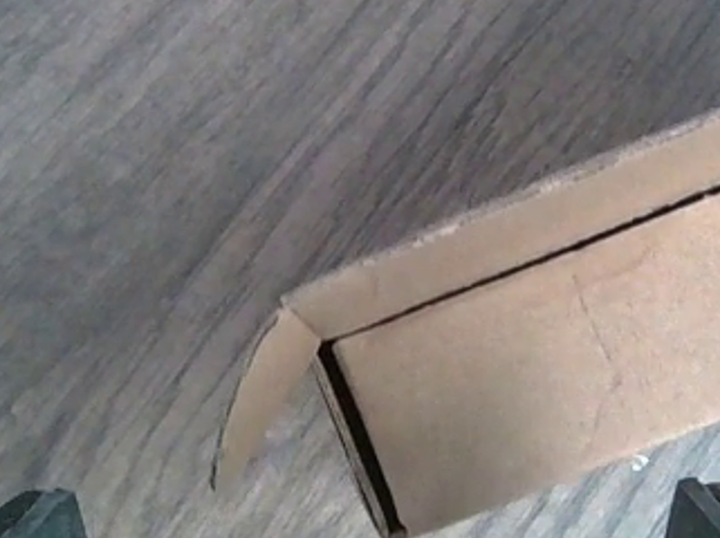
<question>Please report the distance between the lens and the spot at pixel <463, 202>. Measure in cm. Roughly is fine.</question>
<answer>27 centimeters from the camera.</answer>
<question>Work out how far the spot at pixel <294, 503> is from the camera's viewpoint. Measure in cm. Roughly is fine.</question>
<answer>25 centimeters from the camera.</answer>
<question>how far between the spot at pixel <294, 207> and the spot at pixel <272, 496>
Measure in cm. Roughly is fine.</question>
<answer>I get 9 centimeters.</answer>
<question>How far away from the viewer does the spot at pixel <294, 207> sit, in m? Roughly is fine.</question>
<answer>Close to 0.27 meters.</answer>
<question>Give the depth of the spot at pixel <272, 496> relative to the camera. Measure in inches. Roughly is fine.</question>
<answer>The spot at pixel <272, 496> sits about 10 inches away.</answer>
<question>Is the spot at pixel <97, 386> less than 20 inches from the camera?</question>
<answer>yes</answer>
